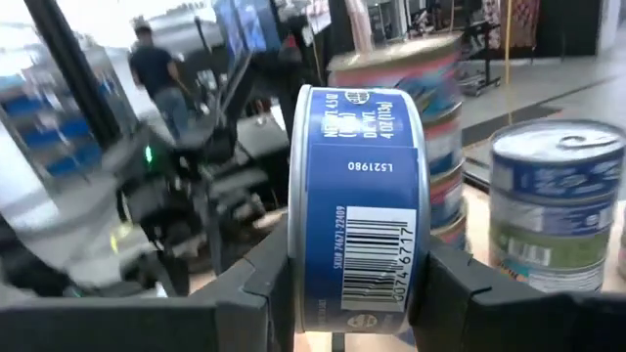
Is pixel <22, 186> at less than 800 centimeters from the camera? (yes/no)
Yes.
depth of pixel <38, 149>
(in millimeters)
Roughly 4235 millimeters.
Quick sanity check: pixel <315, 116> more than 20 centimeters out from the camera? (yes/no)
No.
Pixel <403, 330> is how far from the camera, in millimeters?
Roughly 92 millimeters.
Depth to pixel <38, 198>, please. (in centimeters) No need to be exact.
Roughly 391 centimeters.
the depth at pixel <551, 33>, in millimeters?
Roughly 4417 millimeters.
